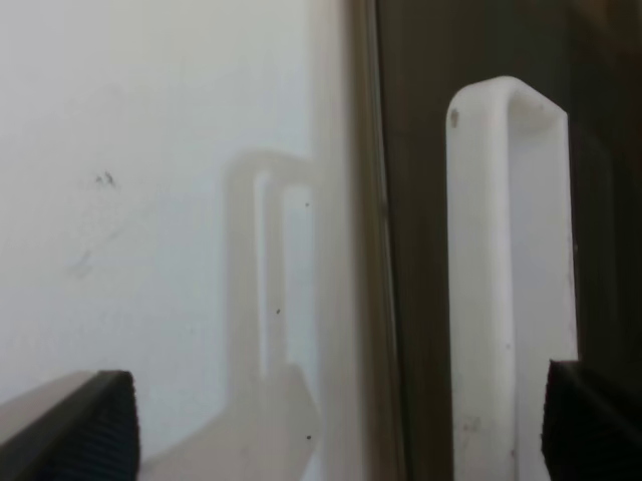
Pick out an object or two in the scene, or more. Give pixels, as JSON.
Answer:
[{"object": "handle", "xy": [492, 282]}]

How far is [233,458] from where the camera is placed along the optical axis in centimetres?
8.4
